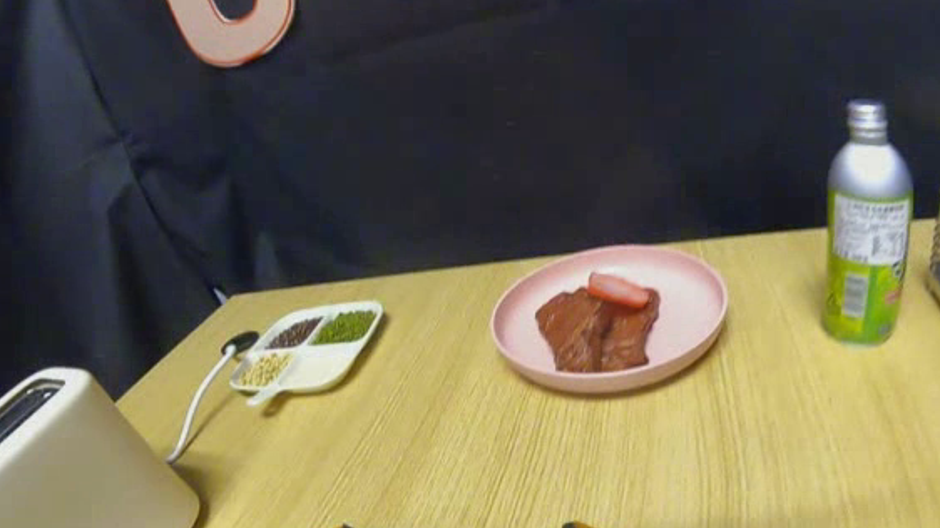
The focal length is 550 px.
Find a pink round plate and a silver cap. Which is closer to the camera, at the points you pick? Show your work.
Pink round plate: pixel (691, 318), depth ~ 42.5 cm
Silver cap: pixel (867, 117), depth ~ 24.8 cm
Comparison: 24.8 < 42.5
Answer: silver cap
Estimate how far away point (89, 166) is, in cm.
85.9
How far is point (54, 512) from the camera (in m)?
0.25
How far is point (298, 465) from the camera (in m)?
0.41
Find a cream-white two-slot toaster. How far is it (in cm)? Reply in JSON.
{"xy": [40, 508], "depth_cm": 24.5}
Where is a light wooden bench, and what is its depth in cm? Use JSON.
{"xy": [873, 473], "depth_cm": 23.4}
